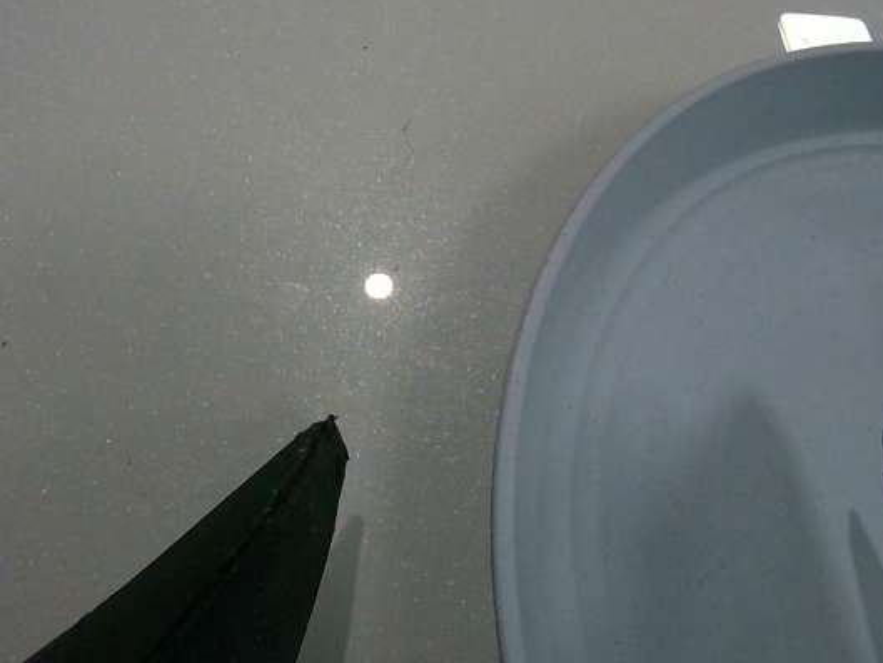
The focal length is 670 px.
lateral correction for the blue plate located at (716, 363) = right
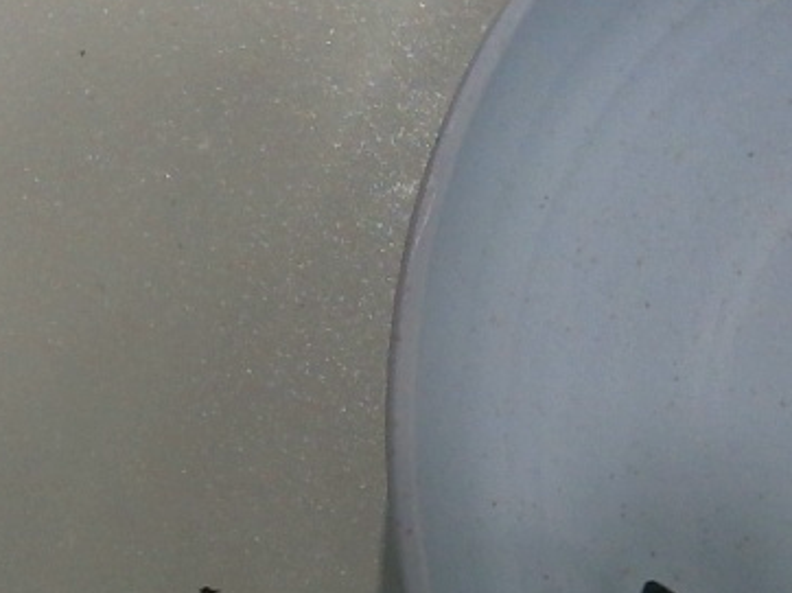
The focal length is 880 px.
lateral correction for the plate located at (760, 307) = right
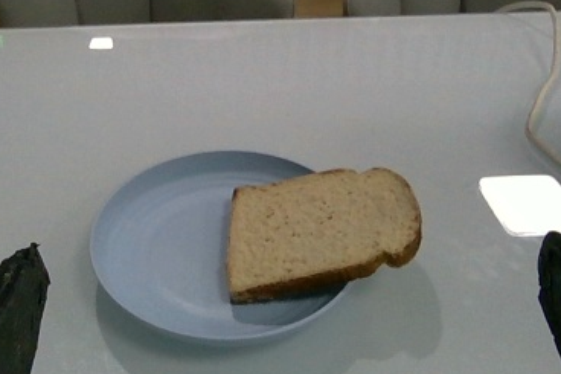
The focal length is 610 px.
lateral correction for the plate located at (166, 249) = left
